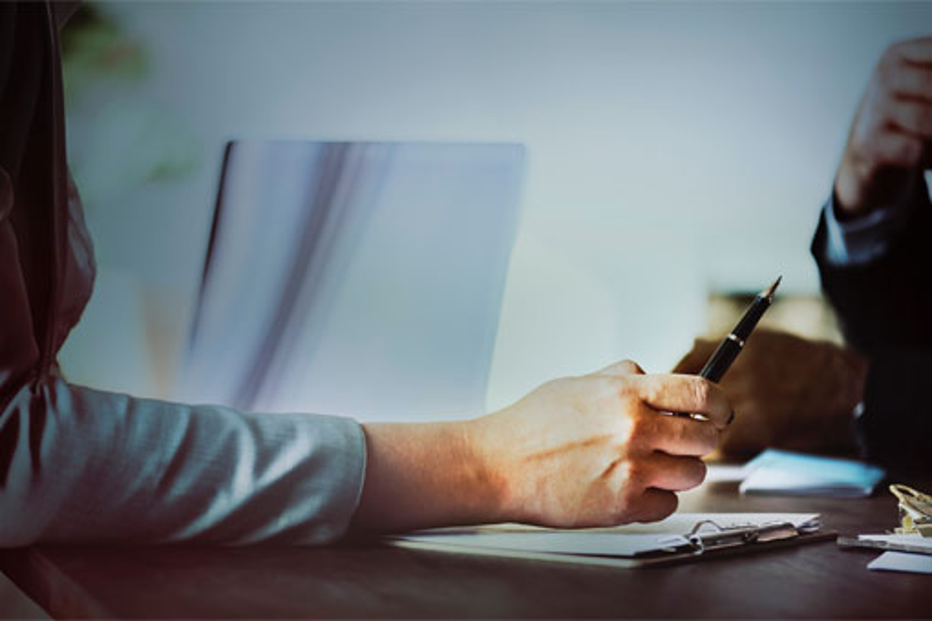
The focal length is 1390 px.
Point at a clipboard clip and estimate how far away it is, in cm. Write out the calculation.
Pixel: (737, 536)
Edge pixels: (688, 537), (797, 530)
Span in pixels = √((797 - 688)² + (537 - 530)²) = 109 px
Actual span ≈ 5.5 cm
Depth = focal length × actual span / span in pixels = 1390 × 5.5 / 109 = 70.1 cm
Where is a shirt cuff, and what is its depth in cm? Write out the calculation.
Pixel: (863, 232)
Edge pixels: (826, 249), (910, 212)
Span in pixels = √((910 - 826)² + (249 - 212)²) = 92 px
Actual span ≈ 8.5 cm
Depth = focal length × actual span / span in pixels = 1390 × 8.5 / 92 = 128.4 cm
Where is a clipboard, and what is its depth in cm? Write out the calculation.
Pixel: (629, 554)
Edge pixels: (391, 543), (834, 536)
Span in pixels = √((834 - 391)² + (543 - 536)²) = 443 px
Actual span ≈ 21.7 cm
Depth = focal length × actual span / span in pixels = 1390 × 21.7 / 443 = 68.1 cm
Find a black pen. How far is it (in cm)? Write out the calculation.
Pixel: (735, 342)
Edge pixels: (689, 417), (779, 276)
Span in pixels = √((779 - 689)² + (417 - 276)²) = 167 px
Actual span ≈ 8.9 cm
Depth = focal length × actual span / span in pixels = 1390 × 8.9 / 167 = 74.1 cm
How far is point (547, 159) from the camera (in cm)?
126.0
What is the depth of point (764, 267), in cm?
129.6
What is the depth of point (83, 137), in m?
1.255
